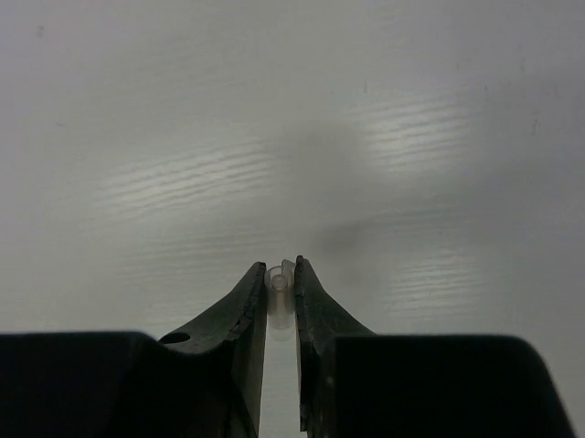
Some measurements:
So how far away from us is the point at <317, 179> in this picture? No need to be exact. About 201 mm
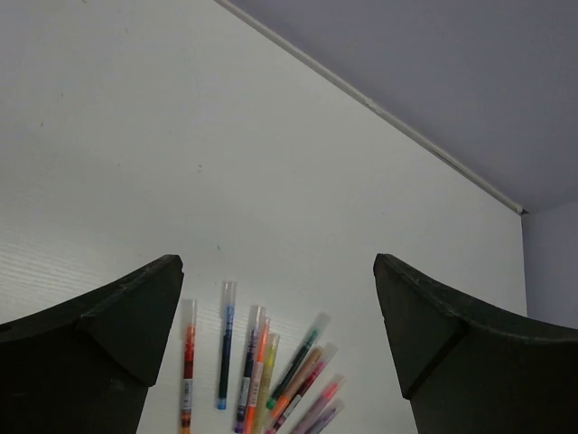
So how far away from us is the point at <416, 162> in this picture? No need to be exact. About 688 mm
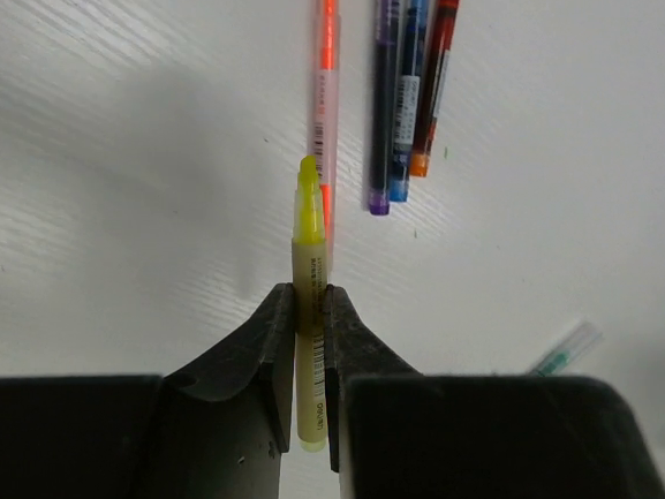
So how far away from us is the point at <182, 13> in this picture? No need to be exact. About 166 mm
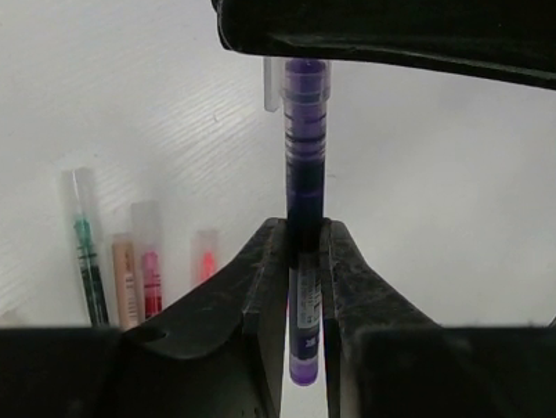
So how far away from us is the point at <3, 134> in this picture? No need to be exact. About 308 mm
